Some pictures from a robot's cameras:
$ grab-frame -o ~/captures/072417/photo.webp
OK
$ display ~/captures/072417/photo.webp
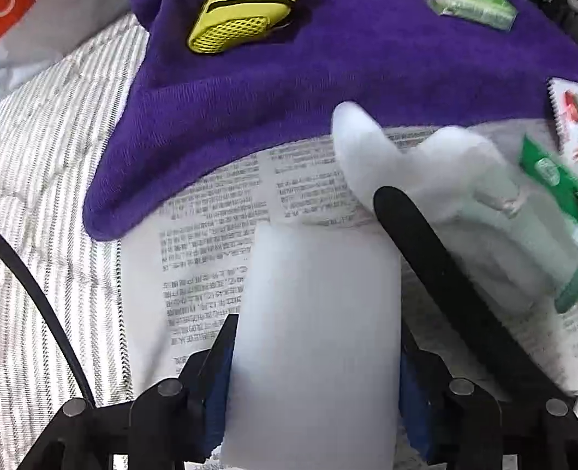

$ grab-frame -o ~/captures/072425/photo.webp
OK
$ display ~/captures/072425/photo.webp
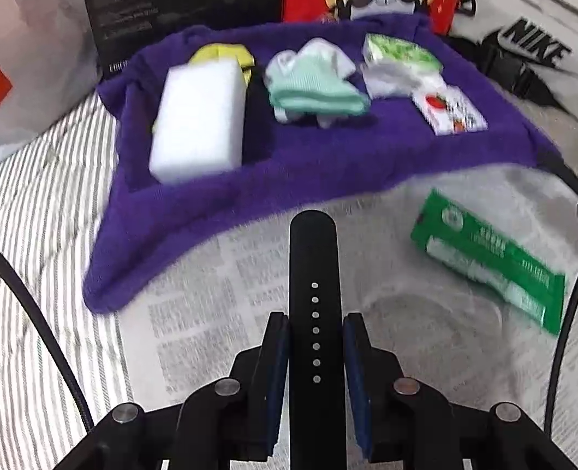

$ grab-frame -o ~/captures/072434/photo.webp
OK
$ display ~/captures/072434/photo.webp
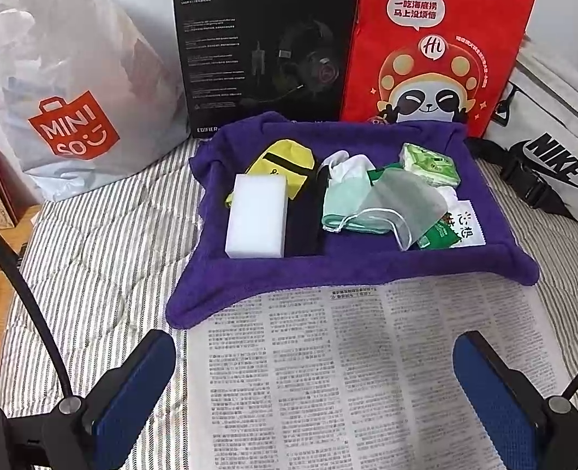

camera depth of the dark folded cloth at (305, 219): 33.6 cm.
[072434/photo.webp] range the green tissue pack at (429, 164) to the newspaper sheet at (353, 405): 29.5 cm.
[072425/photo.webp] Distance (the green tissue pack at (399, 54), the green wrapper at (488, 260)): 22.5 cm.
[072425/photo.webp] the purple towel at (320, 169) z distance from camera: 20.0 cm.
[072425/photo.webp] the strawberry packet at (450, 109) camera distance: 25.7 cm.
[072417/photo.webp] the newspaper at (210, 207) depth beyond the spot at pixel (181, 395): 7.4 cm.
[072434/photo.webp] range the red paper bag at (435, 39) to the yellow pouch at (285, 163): 24.6 cm.
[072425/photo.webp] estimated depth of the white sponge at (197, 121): 18.6 cm.
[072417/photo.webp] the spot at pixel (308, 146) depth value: 16.1 cm.
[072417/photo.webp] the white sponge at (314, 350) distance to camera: 9.6 cm.
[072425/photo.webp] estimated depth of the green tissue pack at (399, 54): 29.0 cm.
